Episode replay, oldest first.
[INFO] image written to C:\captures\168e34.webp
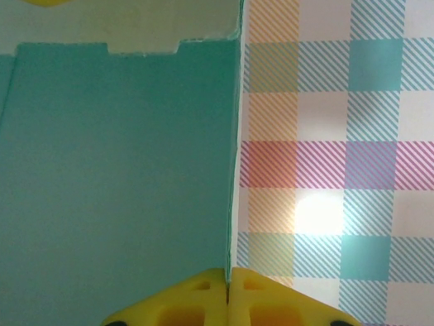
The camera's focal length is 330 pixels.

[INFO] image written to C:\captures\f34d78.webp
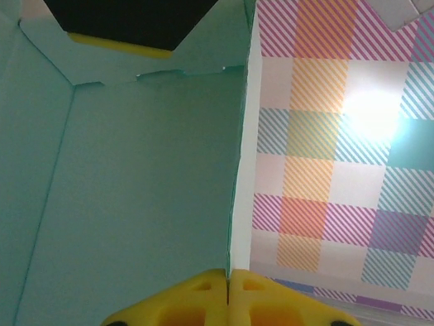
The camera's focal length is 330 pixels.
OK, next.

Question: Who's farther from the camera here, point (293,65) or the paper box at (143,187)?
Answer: point (293,65)

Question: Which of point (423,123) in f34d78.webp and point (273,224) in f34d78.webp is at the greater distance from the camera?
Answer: point (273,224) in f34d78.webp

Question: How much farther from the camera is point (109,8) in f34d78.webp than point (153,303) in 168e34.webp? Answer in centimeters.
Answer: 2.4 centimetres

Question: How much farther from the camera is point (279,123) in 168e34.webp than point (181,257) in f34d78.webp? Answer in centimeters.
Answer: 44.3 centimetres

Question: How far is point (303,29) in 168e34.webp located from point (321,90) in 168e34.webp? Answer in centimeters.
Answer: around 11.2 centimetres

